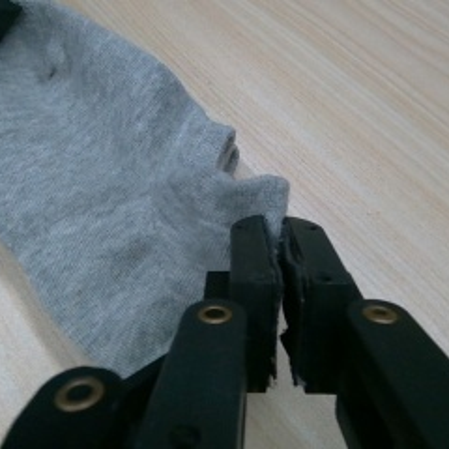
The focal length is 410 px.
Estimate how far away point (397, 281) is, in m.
0.143
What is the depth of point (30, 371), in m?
0.120
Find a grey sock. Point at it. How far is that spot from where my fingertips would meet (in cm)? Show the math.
Where the fingertips would meet: at (270, 248), depth: about 11.2 cm
Grey sock: at (92, 158), depth: about 12.8 cm
Forward = object depth - fingertip depth = 12.8 - 11.2 = 1.6 cm
Right of the fingertips: about -5.5 cm
Down from the fingertips: about -2.7 cm
Distance = sqrt(forward^2 + right^2 + down^2) = sqrt(1.6^2 + (-5.5)^2 + (-2.7)^2) = 6.3 cm
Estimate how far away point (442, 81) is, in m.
0.193
